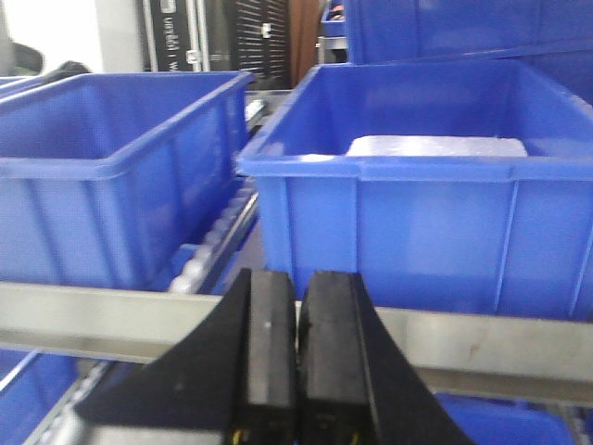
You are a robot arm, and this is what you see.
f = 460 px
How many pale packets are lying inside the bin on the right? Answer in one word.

One

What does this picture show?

A dark gripper points towards blue plastic bins on a pale shelf or rack, and the bin on the right has a whitish item inside.

is the spot at x=399, y=232 further away than 70 centimeters from cam
Write 1 for yes and 0 for no.

0

What depth does the camera see the pale flat packet at x=435, y=145 at in cm? Leave out the unit.

72.7

How far into the scene is the spot at x=406, y=153, counting from the camera in cm? Leave out the unit.

71.2

So how far away from us is the spot at x=44, y=169 in this picture in cm? Leave out the unit.

46.1

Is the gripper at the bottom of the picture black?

Yes, it's black.

